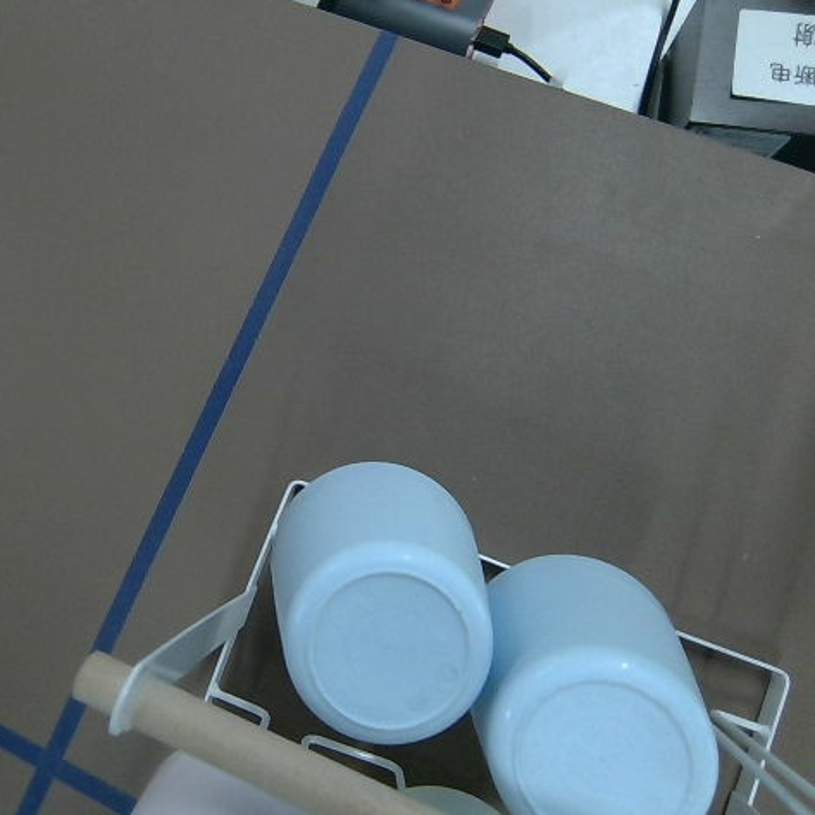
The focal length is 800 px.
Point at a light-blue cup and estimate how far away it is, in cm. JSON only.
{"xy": [378, 574], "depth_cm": 21.6}
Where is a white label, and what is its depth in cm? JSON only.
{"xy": [786, 52], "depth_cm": 41.2}
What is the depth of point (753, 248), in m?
0.368
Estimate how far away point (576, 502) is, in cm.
36.5
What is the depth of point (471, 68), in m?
0.399
